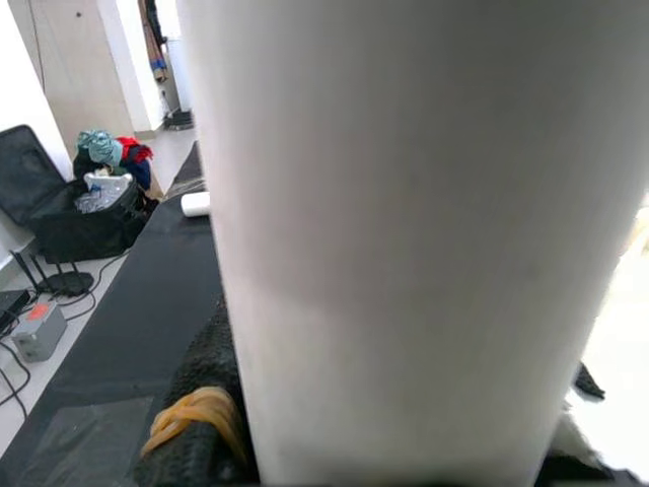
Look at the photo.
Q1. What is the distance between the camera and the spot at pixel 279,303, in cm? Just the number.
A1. 5.3

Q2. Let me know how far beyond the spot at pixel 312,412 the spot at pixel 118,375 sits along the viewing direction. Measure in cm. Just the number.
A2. 22.5

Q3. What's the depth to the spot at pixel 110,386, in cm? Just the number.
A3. 27.7

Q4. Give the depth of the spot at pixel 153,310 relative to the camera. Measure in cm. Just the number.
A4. 34.2

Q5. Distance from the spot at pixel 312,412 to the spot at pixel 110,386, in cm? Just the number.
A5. 27.3

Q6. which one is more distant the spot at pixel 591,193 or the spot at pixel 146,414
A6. spot at pixel 146,414

